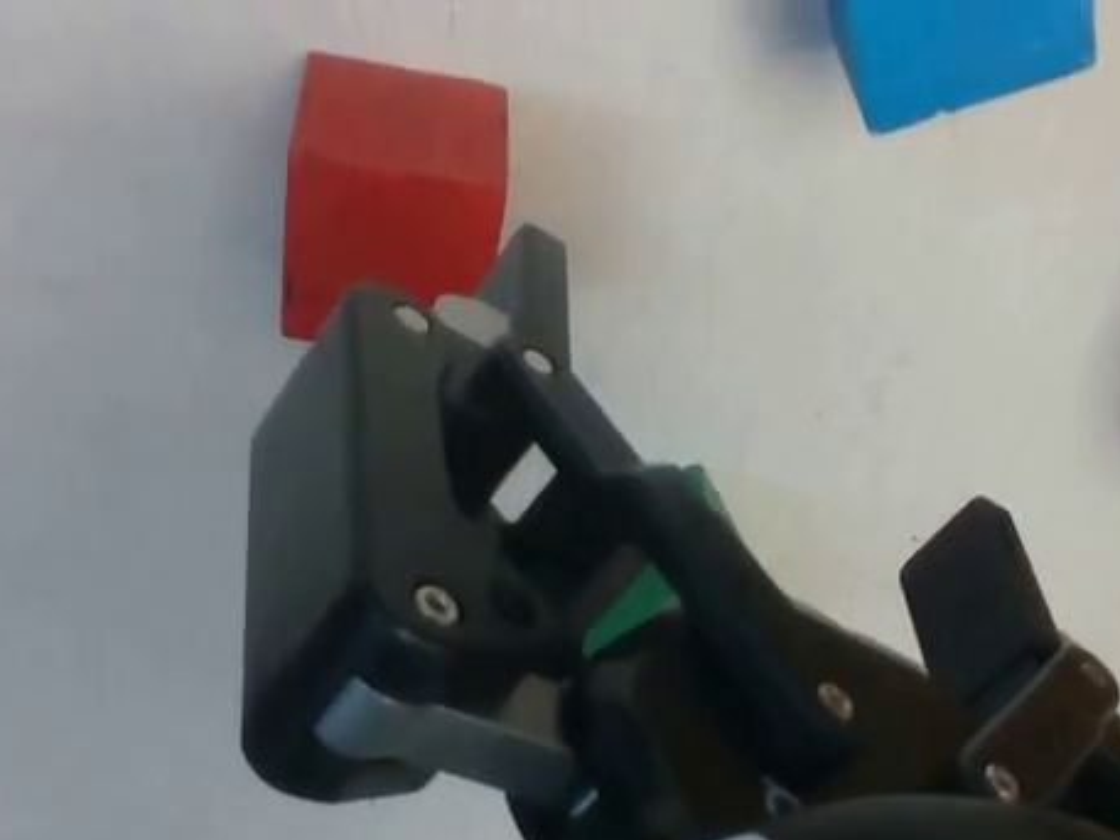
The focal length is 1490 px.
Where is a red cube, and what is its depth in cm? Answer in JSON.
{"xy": [396, 202], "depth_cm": 34.0}
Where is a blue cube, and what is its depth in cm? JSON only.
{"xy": [924, 60], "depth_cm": 31.8}
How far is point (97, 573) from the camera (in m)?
0.482
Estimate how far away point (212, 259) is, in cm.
40.4
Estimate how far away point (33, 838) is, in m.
0.578
